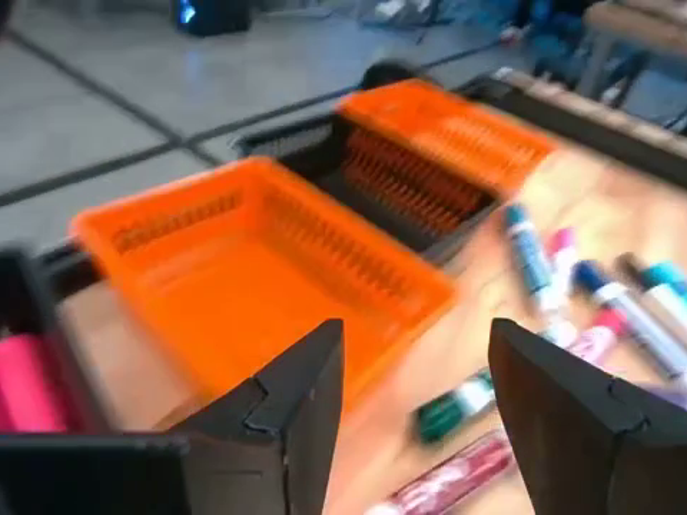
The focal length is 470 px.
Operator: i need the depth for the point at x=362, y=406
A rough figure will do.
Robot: 23 cm
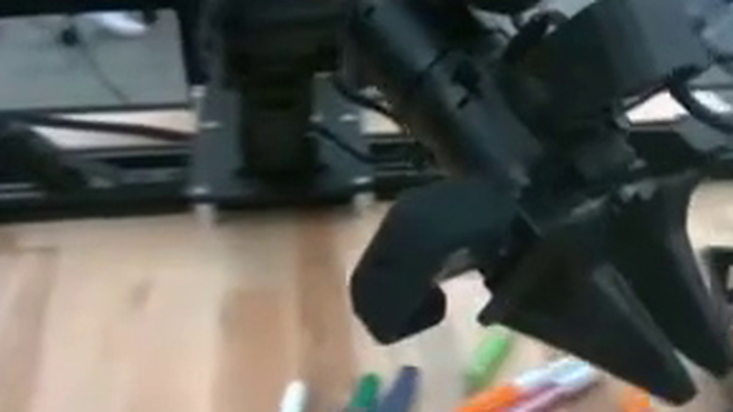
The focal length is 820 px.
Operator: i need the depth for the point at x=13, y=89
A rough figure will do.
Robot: 288 cm
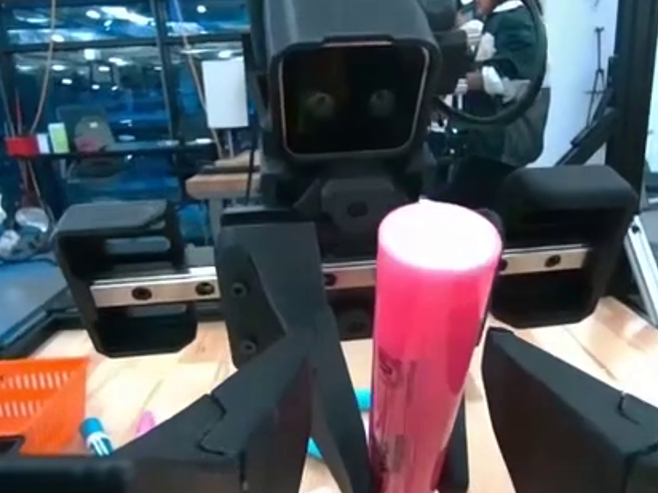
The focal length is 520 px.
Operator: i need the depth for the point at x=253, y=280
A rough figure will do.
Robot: 15 cm
